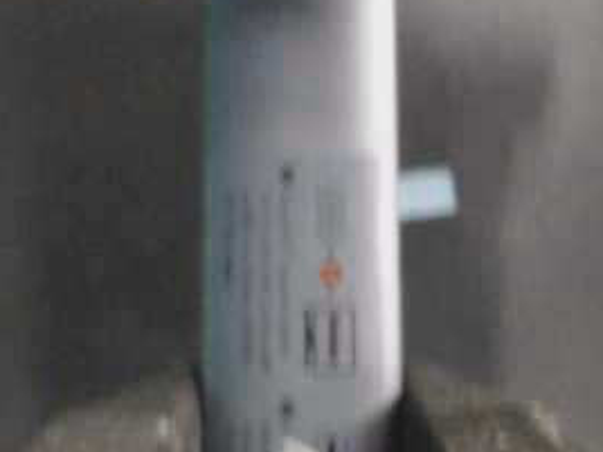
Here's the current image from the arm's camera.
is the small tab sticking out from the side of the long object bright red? no, it's pale blue
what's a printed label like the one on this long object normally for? showing product information
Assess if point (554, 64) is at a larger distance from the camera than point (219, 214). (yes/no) yes
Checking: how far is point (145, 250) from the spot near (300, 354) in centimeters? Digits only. 6.3
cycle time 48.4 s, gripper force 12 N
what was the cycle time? 48.4 s
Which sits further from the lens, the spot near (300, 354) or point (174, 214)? point (174, 214)
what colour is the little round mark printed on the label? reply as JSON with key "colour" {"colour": "orange"}
